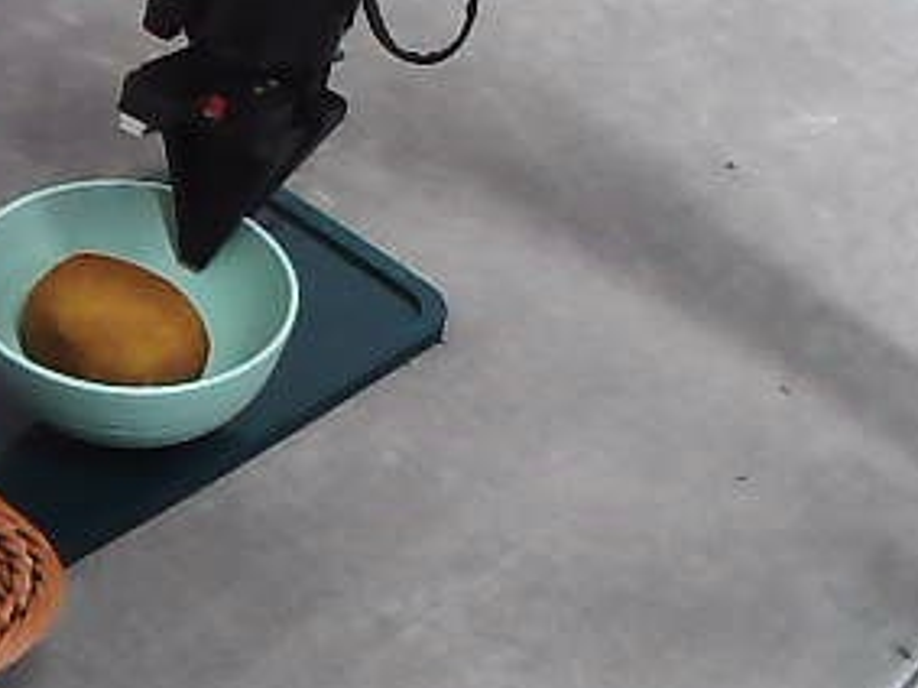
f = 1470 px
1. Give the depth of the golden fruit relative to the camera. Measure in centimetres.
approx. 55.6 centimetres
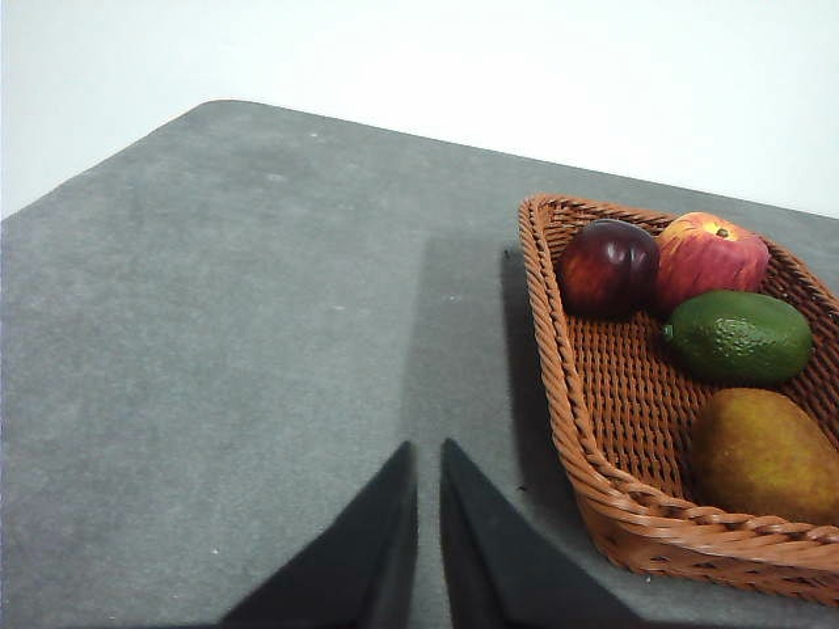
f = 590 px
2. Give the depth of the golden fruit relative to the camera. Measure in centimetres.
approx. 24.7 centimetres
